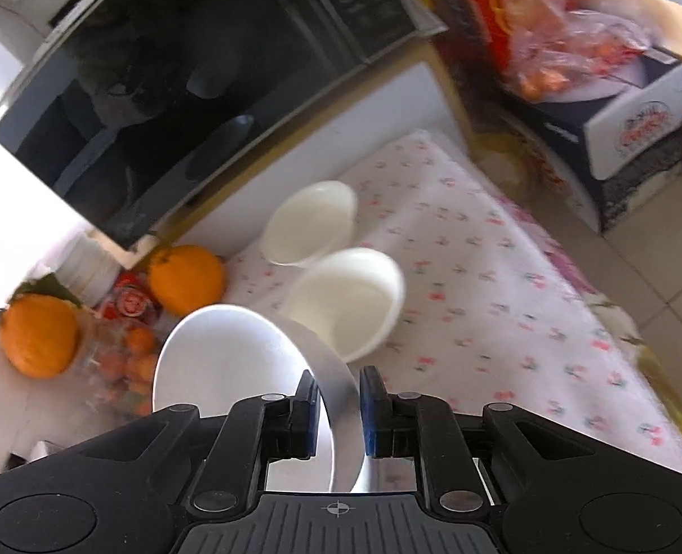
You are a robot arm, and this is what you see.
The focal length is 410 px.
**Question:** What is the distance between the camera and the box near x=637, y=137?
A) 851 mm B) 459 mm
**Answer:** B

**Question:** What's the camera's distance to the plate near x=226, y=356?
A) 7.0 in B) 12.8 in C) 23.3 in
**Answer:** A

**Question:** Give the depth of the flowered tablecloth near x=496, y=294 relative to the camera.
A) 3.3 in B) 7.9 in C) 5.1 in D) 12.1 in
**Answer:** D

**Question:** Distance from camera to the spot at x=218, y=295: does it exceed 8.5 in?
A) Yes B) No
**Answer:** A

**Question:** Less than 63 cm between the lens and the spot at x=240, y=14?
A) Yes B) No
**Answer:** A

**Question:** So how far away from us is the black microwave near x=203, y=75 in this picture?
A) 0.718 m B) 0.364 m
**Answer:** B

